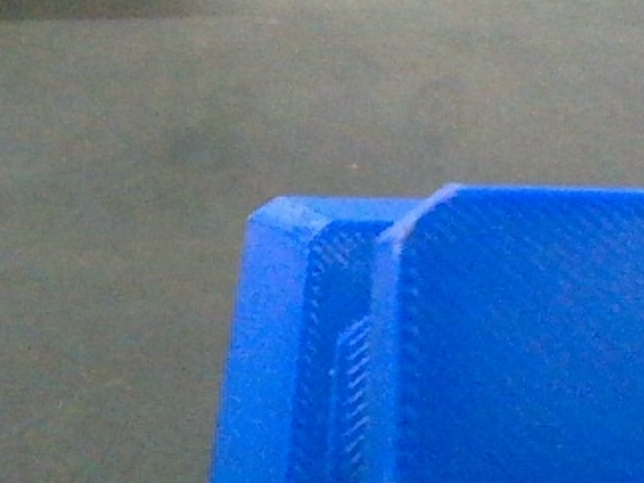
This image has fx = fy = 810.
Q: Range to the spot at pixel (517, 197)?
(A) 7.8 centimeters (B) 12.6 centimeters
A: A
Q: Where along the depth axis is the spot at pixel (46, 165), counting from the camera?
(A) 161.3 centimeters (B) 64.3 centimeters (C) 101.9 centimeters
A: B
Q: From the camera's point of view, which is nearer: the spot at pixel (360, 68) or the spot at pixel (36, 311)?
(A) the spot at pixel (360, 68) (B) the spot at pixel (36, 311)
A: B
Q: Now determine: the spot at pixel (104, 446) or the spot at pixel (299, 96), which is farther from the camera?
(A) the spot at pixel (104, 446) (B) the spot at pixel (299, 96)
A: B
